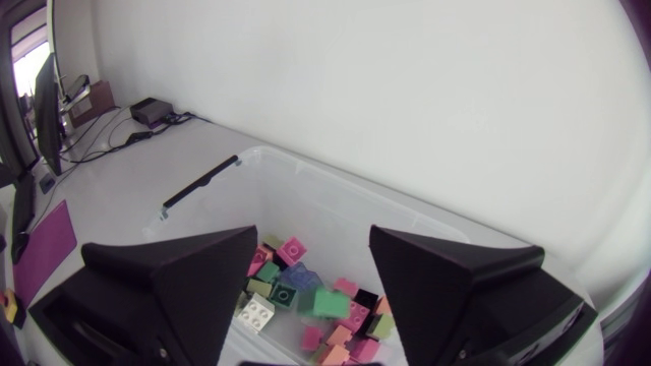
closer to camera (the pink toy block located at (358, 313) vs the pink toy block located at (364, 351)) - the pink toy block located at (364, 351)
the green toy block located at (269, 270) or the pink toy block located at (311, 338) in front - the pink toy block
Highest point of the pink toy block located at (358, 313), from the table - 4.9 centimetres
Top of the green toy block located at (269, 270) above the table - 3.7 centimetres
